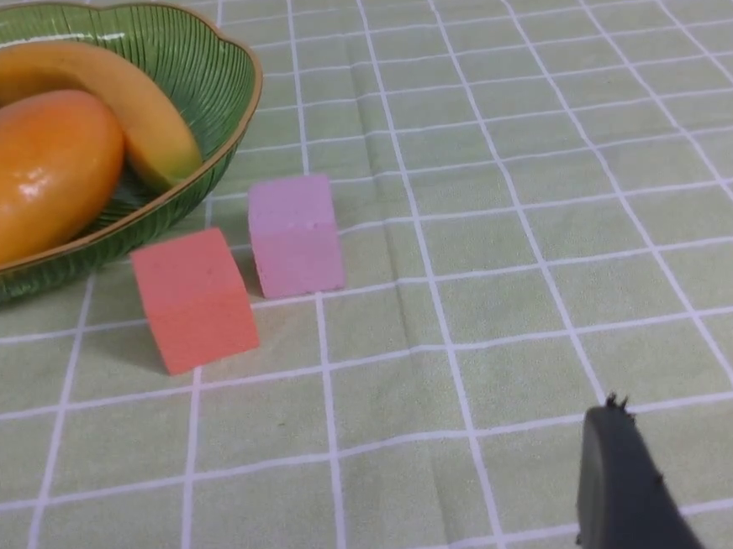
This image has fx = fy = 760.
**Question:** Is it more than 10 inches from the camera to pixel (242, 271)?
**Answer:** yes

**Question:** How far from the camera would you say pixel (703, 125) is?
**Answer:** about 15 inches

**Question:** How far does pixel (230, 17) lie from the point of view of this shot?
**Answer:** about 21 inches

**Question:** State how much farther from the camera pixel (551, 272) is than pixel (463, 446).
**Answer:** about 2 inches

